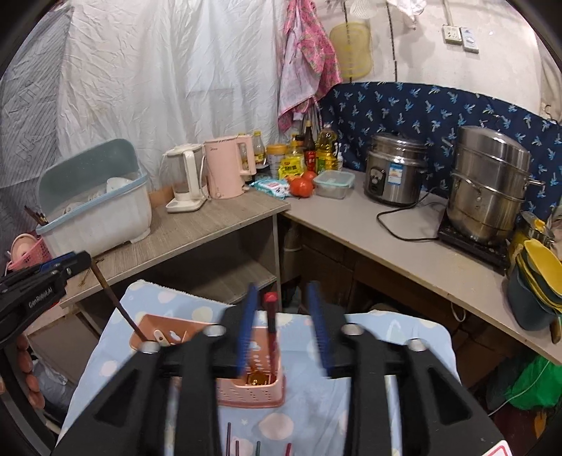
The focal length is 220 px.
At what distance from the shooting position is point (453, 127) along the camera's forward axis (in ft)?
2.069

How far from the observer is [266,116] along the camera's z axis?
97.9 centimetres

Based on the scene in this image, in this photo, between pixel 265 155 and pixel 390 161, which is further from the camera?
pixel 265 155

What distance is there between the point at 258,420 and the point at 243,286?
682 mm

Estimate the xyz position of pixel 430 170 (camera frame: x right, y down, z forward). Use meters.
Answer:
(0.706, -0.312, 0.831)

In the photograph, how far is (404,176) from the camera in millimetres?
686

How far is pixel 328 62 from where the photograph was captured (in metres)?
0.906

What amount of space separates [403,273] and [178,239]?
0.611 meters

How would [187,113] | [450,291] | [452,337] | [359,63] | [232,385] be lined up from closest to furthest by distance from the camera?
[232,385] < [450,291] < [452,337] < [187,113] < [359,63]

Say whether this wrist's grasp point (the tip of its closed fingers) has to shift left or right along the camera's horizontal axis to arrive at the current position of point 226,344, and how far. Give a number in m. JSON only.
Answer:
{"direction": "left", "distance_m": 0.022}

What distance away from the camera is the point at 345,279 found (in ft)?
2.724

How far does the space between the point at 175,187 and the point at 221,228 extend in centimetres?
32.3

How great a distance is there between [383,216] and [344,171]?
0.602 metres

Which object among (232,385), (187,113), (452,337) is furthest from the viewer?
(187,113)

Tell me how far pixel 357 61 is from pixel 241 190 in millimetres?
1001

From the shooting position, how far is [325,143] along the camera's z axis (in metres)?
0.933

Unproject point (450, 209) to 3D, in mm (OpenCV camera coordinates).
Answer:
(543, -85, 551)

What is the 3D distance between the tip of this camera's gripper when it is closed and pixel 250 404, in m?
0.252

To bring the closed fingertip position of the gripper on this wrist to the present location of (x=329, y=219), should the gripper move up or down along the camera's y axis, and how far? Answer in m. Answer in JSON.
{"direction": "up", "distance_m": 0.091}

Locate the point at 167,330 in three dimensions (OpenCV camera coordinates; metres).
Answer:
(-0.164, 0.134, 0.256)

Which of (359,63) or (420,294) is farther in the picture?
(359,63)

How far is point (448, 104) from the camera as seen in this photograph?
0.594 meters

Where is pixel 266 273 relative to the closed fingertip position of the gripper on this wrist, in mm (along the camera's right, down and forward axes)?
(-76, 132, 842)

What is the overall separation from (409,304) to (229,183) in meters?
0.759

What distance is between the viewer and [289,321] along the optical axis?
37.6cm

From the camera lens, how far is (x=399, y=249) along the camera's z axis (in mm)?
541
